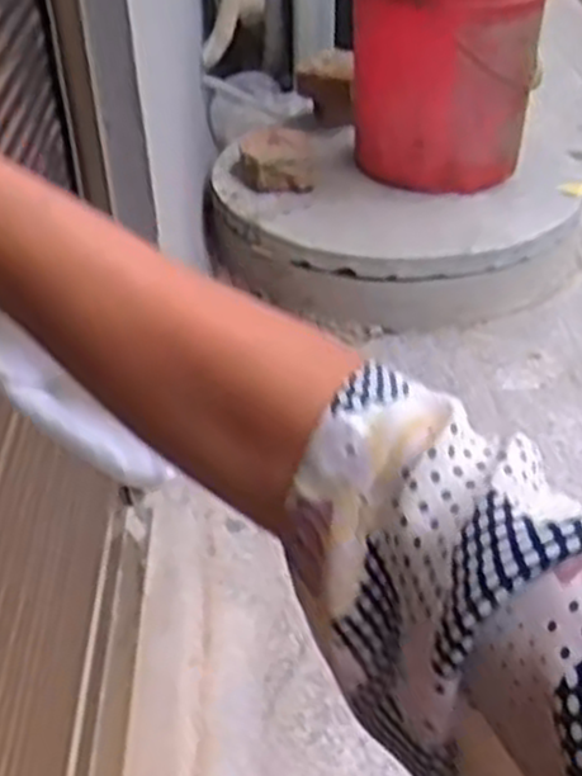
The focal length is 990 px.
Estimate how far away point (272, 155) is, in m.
1.60
